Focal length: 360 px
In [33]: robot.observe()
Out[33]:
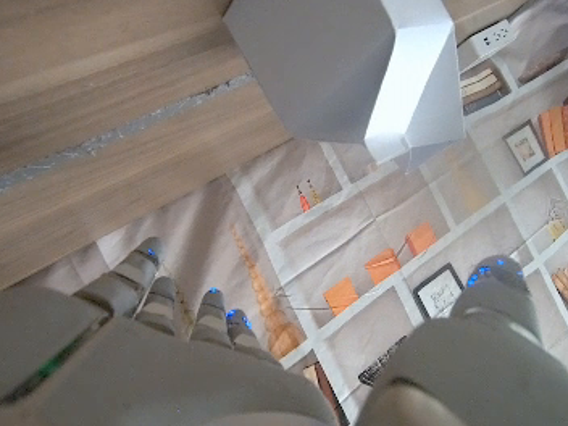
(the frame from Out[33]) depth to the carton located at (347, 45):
179 mm.
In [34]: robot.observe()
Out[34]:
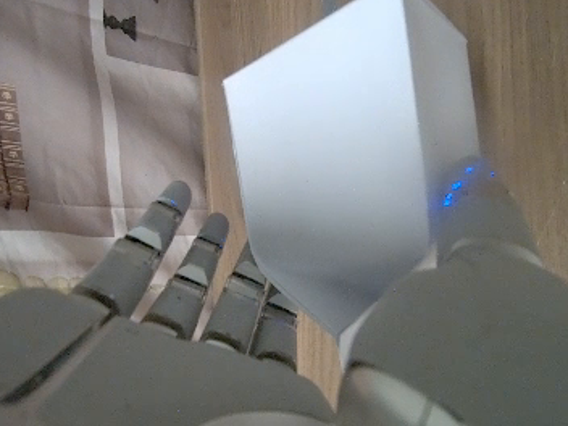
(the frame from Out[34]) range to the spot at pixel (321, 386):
349 mm.
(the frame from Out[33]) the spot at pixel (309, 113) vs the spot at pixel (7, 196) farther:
The spot at pixel (7, 196).
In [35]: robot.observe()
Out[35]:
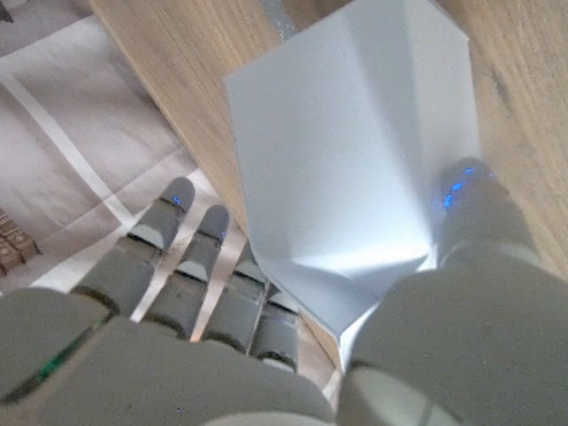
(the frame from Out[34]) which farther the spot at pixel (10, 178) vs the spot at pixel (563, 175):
The spot at pixel (10, 178).
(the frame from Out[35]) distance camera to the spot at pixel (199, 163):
510 mm.
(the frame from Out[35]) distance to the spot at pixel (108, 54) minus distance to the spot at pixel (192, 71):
76 mm.
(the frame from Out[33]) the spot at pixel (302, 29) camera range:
192 mm.
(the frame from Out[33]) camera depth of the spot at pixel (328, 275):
573 mm.
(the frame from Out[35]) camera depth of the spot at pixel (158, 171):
486 mm.
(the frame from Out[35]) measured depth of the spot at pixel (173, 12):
379 mm.
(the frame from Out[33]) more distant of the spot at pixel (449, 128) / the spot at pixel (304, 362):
The spot at pixel (304, 362).
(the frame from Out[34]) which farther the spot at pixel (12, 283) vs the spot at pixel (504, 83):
The spot at pixel (12, 283).
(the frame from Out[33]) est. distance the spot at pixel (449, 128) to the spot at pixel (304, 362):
399 mm.
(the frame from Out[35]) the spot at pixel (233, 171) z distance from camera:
470 mm.
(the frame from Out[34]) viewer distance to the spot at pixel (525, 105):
238 mm.
